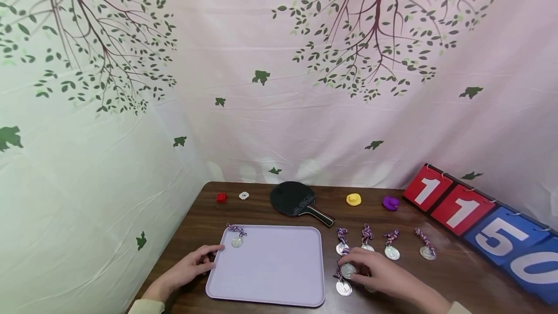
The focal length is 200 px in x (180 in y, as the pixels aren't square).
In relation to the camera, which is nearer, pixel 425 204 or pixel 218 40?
pixel 218 40

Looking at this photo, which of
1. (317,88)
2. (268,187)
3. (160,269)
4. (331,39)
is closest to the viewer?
(331,39)

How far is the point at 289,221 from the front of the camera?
65.0 cm

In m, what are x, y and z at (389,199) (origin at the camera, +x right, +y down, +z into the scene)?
(0.364, 0.154, 0.647)

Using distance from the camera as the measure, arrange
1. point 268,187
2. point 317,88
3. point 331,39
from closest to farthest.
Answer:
point 331,39 → point 317,88 → point 268,187

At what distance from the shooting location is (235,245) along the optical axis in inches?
23.89

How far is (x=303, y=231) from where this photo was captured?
2.013 feet

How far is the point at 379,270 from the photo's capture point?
0.421 meters

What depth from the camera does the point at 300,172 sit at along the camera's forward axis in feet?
2.444

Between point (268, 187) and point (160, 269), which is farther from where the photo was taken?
point (268, 187)

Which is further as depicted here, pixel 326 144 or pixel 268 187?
pixel 268 187

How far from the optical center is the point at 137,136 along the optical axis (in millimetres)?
520

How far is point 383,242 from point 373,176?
23.8 cm

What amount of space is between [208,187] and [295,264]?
0.488m

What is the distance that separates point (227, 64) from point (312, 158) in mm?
403

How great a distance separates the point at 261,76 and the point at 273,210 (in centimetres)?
47.1

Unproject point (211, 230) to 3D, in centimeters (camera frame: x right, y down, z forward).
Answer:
(-21.0, 26.4, 65.2)

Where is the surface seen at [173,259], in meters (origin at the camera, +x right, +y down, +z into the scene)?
(-0.301, 0.336, 0.592)

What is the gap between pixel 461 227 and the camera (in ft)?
1.778

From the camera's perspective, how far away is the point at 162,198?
2.080 ft

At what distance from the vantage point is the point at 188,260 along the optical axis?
20.48 inches

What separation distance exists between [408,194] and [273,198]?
0.453 m

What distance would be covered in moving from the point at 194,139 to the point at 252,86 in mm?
319
